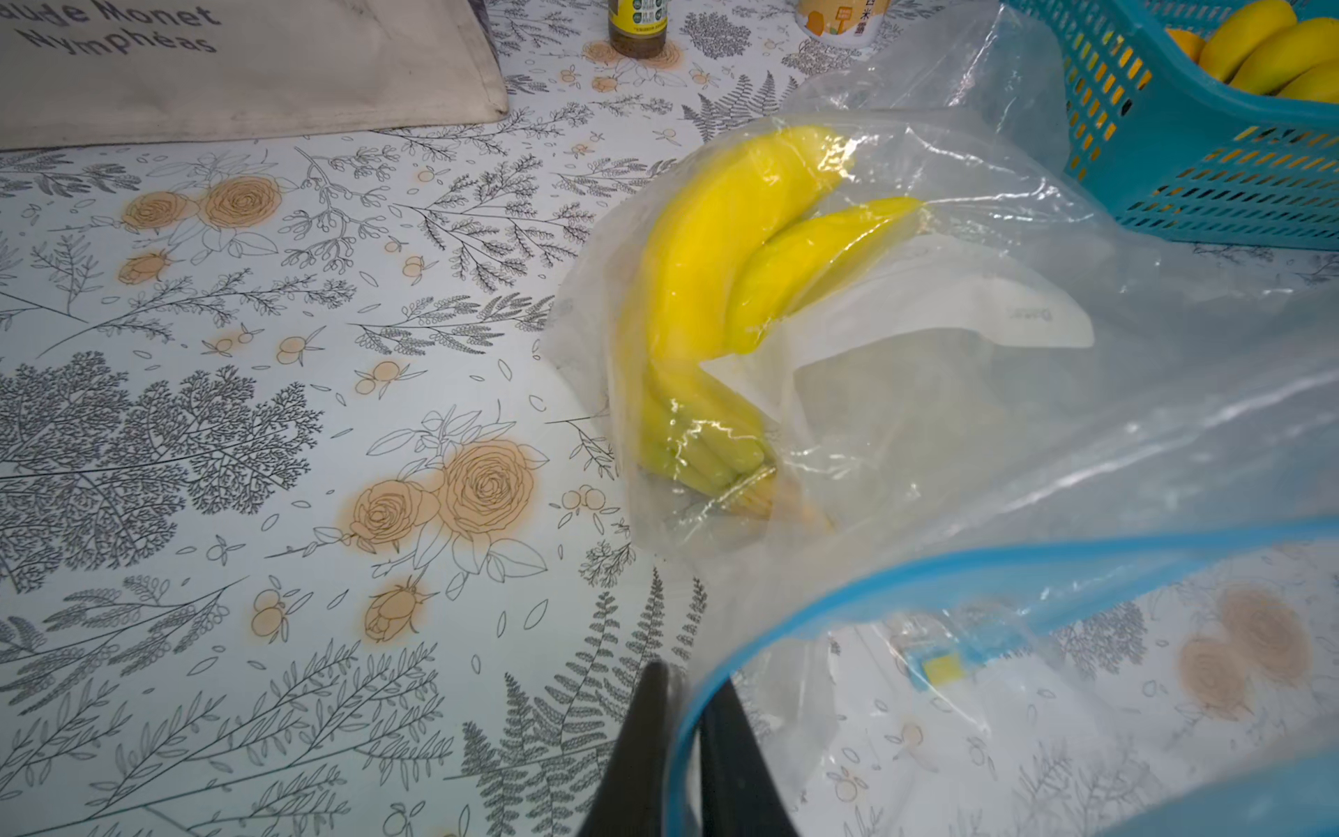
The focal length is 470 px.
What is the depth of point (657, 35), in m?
0.352
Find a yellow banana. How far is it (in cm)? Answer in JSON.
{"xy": [1229, 36], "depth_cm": 30.6}
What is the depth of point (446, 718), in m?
0.173
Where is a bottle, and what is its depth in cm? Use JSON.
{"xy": [644, 36], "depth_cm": 34.6}
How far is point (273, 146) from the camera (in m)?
0.284
